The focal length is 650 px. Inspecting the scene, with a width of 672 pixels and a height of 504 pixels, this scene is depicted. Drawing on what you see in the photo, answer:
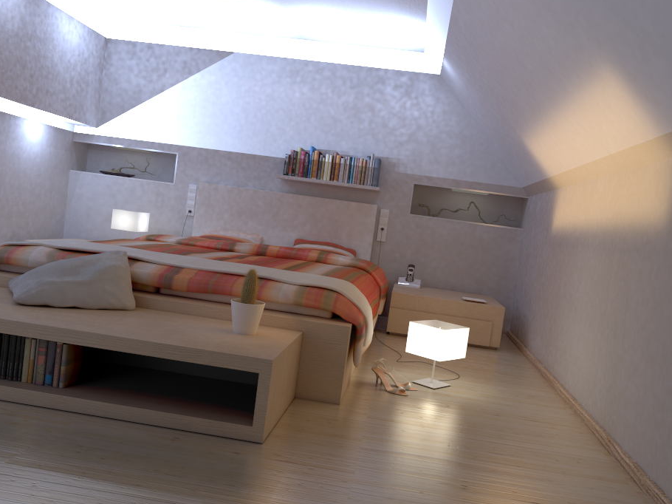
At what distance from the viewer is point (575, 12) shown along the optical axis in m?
2.51

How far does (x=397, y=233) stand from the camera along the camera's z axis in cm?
590

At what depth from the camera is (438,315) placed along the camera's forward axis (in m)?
4.94

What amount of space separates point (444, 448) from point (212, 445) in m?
0.90

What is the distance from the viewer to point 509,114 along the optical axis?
4489 mm

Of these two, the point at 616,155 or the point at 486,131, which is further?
the point at 486,131

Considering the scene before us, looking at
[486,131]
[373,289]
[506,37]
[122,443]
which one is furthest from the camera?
[486,131]

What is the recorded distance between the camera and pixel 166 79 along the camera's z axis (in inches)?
240

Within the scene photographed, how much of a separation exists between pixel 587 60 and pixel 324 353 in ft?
5.50

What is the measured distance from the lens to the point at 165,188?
614 cm

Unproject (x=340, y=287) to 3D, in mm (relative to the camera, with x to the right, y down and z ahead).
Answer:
(24, 173, 3222)

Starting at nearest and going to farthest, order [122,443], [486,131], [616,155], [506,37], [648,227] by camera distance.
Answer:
1. [122,443]
2. [648,227]
3. [616,155]
4. [506,37]
5. [486,131]

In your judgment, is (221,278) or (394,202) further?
(394,202)

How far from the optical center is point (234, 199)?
5.96 metres

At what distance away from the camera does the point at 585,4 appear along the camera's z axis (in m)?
2.40

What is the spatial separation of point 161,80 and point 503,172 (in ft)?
10.6

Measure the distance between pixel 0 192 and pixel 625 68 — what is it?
4.68m

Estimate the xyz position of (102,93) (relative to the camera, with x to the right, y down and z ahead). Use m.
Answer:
(-2.18, -1.48, 6.18)

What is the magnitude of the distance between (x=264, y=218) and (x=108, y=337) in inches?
142

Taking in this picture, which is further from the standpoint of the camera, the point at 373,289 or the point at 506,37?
the point at 373,289

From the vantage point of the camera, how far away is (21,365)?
251cm

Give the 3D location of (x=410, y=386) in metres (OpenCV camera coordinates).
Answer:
(0.38, 0.70, 3.36)

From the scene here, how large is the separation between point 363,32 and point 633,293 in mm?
3483
